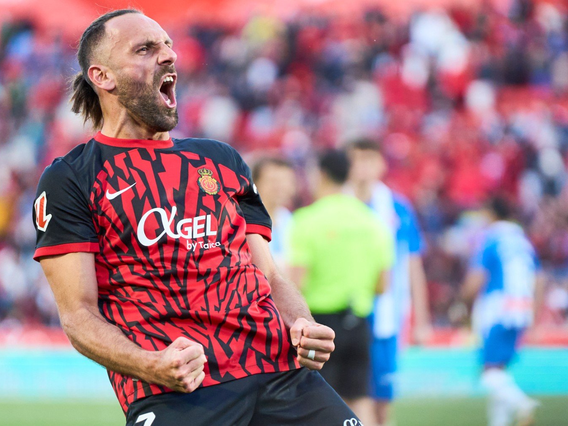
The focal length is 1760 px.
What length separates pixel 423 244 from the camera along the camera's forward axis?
71.4ft

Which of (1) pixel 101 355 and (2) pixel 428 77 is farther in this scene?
(2) pixel 428 77

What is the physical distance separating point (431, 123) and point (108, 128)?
65.9 feet

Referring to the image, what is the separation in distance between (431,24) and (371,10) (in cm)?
190

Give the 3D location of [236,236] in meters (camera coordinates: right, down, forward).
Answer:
(-0.15, 0.07, 5.40)

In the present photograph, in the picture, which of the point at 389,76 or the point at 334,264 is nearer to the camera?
the point at 334,264

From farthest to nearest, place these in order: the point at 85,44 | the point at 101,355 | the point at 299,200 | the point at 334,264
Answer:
the point at 299,200 → the point at 334,264 → the point at 85,44 → the point at 101,355

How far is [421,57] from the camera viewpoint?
89.7ft

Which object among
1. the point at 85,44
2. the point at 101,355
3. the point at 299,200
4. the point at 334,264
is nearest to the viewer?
the point at 101,355

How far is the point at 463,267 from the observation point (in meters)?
21.7

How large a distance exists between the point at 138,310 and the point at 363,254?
253 inches

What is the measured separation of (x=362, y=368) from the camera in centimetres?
1127

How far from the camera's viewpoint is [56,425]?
16206mm

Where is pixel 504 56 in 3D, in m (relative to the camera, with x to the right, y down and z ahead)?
(3.30, -2.33, 26.28)

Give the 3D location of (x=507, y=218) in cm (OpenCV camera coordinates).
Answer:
(195, 5, 1536)

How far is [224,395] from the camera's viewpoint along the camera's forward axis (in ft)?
16.1

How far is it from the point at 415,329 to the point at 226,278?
8560 mm

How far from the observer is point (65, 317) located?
4945 millimetres

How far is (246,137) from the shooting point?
28.2 m

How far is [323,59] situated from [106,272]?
23.9m

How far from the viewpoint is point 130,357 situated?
15.3 feet

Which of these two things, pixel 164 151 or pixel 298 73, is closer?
pixel 164 151

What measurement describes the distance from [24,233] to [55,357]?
575 cm
